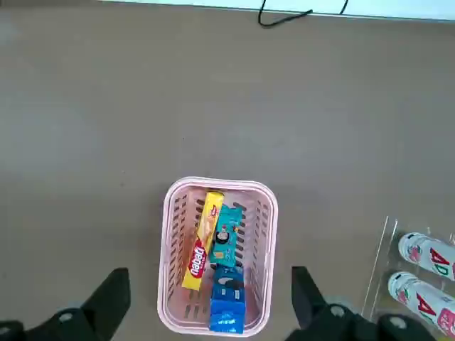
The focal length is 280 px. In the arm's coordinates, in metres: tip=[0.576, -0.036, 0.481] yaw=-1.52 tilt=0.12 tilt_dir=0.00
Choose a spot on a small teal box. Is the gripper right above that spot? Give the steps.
Small teal box: pixel (226, 241)
Spot straight below the gripper: (223, 199)
Gap right in the picture ≈ 0.003 m
Gap up in the picture ≈ -0.095 m
Picture right, in the arm's axes = (cos(yaw), sin(yaw)) = (cos(-1.52), sin(-1.52)) = (0.051, -0.999)
Picture up, in the arm's axes = (-sin(yaw), cos(yaw)) = (0.999, 0.051)
Move = gap right × picture right + gap up × picture up = 0.003 × (0.051, -0.999) + (-0.095) × (0.999, 0.051) = (-0.095, -0.008) m
Goal = tip + move = (0.576, -0.036) + (-0.095, -0.008) = (0.481, -0.044) m
Length of the move = √((-0.095)² + (-0.008)²) = 0.095 m
Lined up (within 0.02 m)? 0.095 ≥ 0.02, so no
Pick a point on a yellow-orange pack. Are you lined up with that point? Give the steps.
Yellow-orange pack: pixel (200, 247)
Spot straight below the gripper: (223, 199)
Gap right in the picture ≈ -0.048 m
Gap up in the picture ≈ -0.092 m
Picture right, in the arm's axes = (cos(yaw), sin(yaw)) = (cos(-1.52), sin(-1.52)) = (0.051, -0.999)
Picture up, in the arm's axes = (-sin(yaw), cos(yaw)) = (0.999, 0.051)
Move = gap right × picture right + gap up × picture up = -0.048 × (0.051, -0.999) + (-0.092) × (0.999, 0.051) = (-0.094, 0.043) m
Goal = tip + move = (0.576, -0.036) + (-0.094, 0.043) = (0.482, 0.007) m
Length of the move = √((-0.094)² + 0.043²) = 0.103 m
Lined up (within 0.02 m)? 0.103 ≥ 0.02, so no
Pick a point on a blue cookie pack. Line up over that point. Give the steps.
Blue cookie pack: pixel (227, 307)
Spot straight below the gripper: (223, 199)
Gap right in the picture ≈ 0.005 m
Gap up in the picture ≈ -0.171 m
Picture right, in the arm's axes = (cos(yaw), sin(yaw)) = (cos(-1.52), sin(-1.52)) = (0.051, -0.999)
Picture up, in the arm's axes = (-sin(yaw), cos(yaw)) = (0.999, 0.051)
Move = gap right × picture right + gap up × picture up = 0.005 × (0.051, -0.999) + (-0.171) × (0.999, 0.051) = (-0.171, -0.014) m
Goal = tip + move = (0.576, -0.036) + (-0.171, -0.014) = (0.405, -0.050) m
Length of the move = √((-0.171)² + (-0.014)²) = 0.172 m
Lined up already (within 0.02 m)? 0.172 ≥ 0.02, so no
